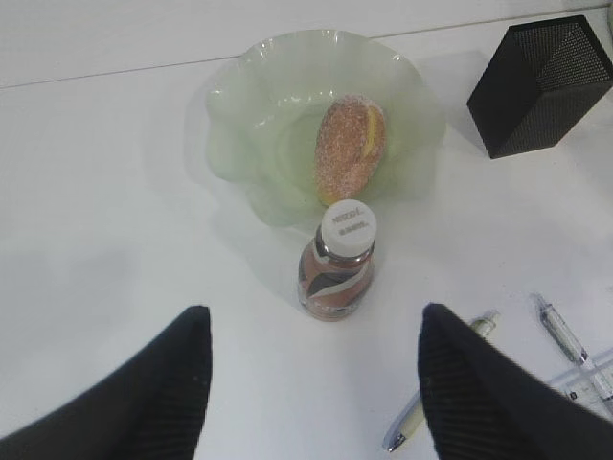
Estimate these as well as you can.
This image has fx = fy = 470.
Q1. How long would a straight line from the spot at (210, 94) to the spot at (199, 163) be? Measure in inches. Digits only.
A1. 2.7

Q2. Estimate how far from the lens the spot at (127, 258) is. Measure in inches. Digits only.
A2. 16.7

Q3. Find the distance between the spot at (279, 130) and the camera. Measure in inches. Digits only.
A3. 18.9

Q4. How far is the spot at (573, 123) from where the picture was taken? Measure in inches. Digits only.
A4. 17.6

Q5. What distance separates the spot at (35, 184) from the spot at (573, 123)? Measure in inches. Digits only.
A5. 20.1

